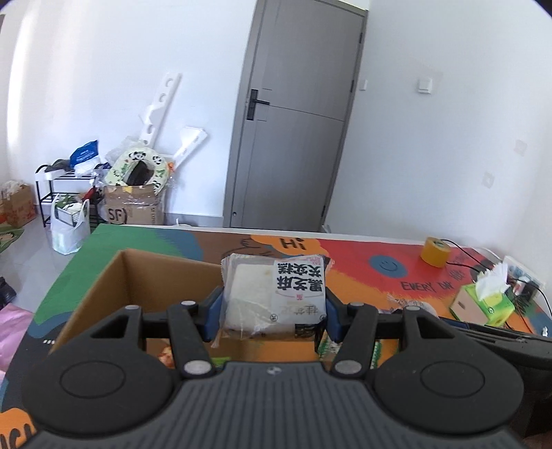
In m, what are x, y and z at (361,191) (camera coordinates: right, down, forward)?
(0.603, -0.276, 1.668)

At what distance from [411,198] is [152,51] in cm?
192.0

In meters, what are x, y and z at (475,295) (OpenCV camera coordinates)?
(0.370, 0.117, 0.352)

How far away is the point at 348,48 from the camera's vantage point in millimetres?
1567

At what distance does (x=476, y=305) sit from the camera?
13.31 inches

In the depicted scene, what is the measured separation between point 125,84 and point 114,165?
25.92 inches

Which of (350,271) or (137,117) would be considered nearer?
(350,271)

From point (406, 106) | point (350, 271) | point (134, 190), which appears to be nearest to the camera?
point (350, 271)

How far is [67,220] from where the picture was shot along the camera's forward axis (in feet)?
4.283

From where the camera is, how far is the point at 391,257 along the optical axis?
1.882 feet

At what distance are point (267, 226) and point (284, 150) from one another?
0.645 metres

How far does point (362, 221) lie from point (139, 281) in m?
1.561

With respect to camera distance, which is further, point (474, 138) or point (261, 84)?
point (261, 84)

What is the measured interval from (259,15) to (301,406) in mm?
2059

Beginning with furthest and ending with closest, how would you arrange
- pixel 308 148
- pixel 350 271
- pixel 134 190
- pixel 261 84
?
pixel 308 148 > pixel 261 84 > pixel 134 190 > pixel 350 271

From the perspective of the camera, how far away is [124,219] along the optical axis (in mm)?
1559

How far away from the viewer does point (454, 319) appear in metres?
0.385

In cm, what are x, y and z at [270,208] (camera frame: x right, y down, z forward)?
(-2.2, -19.2, 209.0)

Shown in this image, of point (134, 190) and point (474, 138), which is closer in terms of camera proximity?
point (474, 138)

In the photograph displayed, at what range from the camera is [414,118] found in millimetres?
1126

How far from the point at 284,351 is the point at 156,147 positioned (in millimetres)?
1800

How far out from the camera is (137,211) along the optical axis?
1553 mm

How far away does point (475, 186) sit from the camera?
0.782 m
